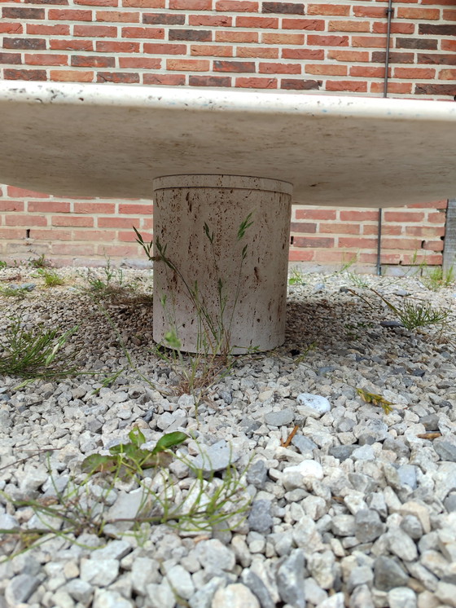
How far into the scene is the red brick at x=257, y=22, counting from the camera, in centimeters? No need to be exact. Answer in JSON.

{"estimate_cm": 371}

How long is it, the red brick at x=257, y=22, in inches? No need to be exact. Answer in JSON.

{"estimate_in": 8}

